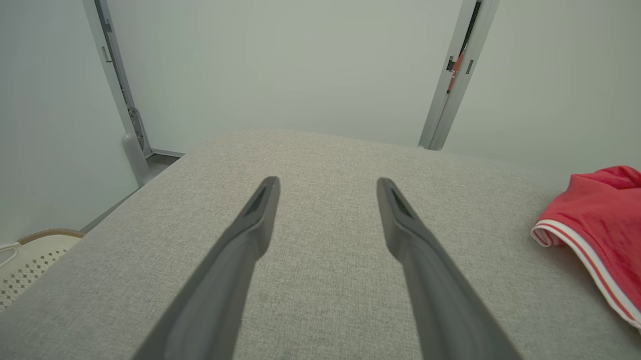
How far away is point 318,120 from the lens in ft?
2.509

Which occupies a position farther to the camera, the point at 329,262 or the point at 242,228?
the point at 329,262

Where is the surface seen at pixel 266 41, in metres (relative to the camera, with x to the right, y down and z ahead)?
(-0.150, -0.360, 0.666)

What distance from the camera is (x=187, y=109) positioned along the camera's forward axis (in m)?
0.809

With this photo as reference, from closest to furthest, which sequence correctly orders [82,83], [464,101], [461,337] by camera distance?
[461,337], [82,83], [464,101]

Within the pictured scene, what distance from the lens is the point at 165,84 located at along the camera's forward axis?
0.773 metres

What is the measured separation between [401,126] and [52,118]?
2.736 feet

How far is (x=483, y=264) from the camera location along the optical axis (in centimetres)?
23.1

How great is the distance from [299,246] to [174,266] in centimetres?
11.3

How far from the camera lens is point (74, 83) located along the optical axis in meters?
0.496

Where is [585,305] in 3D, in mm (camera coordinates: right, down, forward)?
(235, 119, 202)

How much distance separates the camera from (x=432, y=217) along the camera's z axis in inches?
11.02

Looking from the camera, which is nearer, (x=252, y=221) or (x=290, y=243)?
(x=252, y=221)

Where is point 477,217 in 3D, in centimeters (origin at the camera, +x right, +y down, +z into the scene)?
(18.5, 5.4, 28.5)

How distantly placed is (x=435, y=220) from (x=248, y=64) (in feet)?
2.162

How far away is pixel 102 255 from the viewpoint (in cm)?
22.3

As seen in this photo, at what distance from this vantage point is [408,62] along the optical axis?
644mm

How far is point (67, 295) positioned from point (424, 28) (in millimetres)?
772

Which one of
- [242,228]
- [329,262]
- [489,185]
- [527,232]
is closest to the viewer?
[242,228]

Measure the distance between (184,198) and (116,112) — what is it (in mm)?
510

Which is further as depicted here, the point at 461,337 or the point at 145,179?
the point at 145,179

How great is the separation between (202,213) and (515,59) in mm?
780

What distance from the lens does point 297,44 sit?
65.9cm
